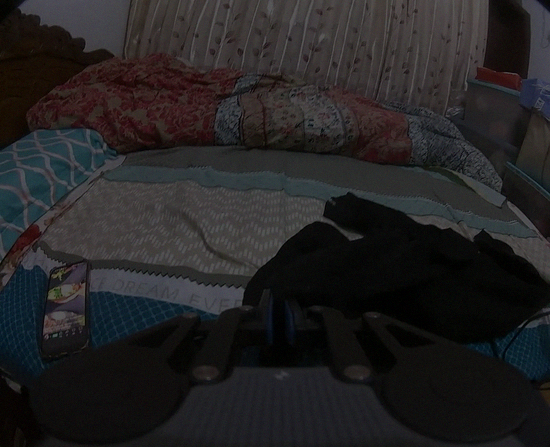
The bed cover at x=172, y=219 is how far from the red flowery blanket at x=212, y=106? 0.530 m
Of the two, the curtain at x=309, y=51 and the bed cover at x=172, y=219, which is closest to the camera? The bed cover
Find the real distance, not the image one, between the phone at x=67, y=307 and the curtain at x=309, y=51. 1.410 m
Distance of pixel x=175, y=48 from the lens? 1.000 m
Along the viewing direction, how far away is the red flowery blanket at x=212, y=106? 0.737 m
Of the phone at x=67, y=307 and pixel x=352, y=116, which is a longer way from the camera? Pixel x=352, y=116
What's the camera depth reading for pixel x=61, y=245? 0.305 m
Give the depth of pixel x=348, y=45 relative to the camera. 1.055 m
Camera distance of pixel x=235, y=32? 0.984 m
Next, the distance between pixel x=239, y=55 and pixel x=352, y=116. 0.785 m
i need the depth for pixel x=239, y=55 1.059 m
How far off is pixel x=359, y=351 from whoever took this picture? 0.067 m
